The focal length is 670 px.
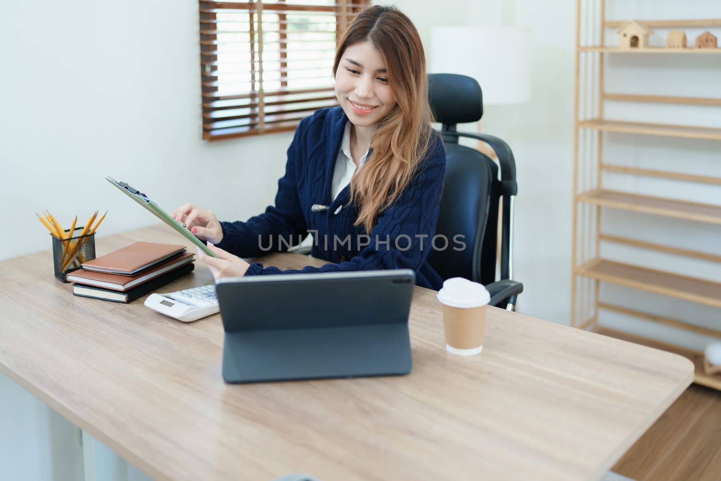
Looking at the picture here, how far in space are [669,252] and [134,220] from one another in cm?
217

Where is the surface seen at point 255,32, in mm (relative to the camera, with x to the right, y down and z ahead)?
(-372, -737, 2393)

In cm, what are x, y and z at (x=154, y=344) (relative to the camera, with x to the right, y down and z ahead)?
(-40, 20, 132)

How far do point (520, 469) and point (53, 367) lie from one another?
2.73 feet

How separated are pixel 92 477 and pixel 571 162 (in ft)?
7.99

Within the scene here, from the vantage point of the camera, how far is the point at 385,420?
1033 millimetres

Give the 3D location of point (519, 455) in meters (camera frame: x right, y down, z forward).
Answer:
(0.22, 0.30, 0.94)

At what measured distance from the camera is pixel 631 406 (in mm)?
1071

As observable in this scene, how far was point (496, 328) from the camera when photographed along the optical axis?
1.38 meters

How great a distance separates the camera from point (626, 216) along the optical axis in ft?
9.86

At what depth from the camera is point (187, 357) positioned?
1.26m

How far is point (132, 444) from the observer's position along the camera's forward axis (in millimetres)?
976

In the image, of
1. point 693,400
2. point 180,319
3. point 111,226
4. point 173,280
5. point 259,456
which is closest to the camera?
point 259,456

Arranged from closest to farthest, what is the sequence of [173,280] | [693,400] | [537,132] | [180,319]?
[180,319] < [173,280] < [693,400] < [537,132]

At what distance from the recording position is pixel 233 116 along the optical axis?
2.37 m

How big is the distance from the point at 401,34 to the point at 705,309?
200 cm

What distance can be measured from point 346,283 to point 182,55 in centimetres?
137

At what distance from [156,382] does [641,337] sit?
2515mm

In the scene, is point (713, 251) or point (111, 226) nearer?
point (111, 226)

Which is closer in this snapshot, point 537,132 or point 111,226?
point 111,226

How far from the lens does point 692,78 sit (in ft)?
8.83

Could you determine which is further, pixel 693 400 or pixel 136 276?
pixel 693 400

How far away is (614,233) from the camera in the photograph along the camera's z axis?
10.0 ft
